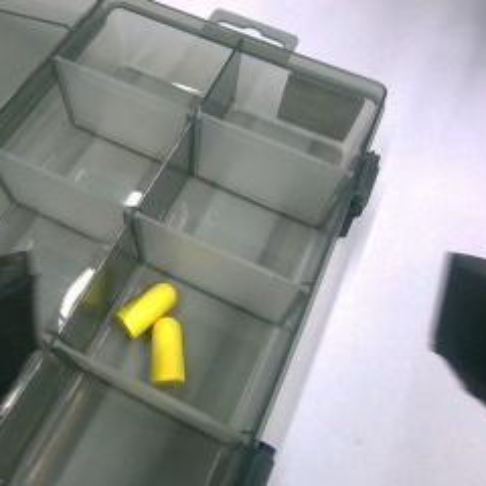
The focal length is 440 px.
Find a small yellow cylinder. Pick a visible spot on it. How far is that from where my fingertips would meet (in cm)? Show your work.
Where the fingertips would meet: at (233, 272), depth ≈ 11.4 cm
Small yellow cylinder: at (169, 345), depth ≈ 15.8 cm
Ahead = object depth − fingertip depth = 15.8 − 11.4 = 4.4 cm
Right of the fingertips ≈ -1.9 cm
Down from the fingertips ≈ 2.9 cm
Straight-line distance = √(ahead² + right² + down²) = √(4.4² + (-1.9)² + 2.9²) = 5.6 cm
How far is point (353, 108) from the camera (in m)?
0.189
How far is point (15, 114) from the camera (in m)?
0.172
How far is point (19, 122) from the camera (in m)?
0.178
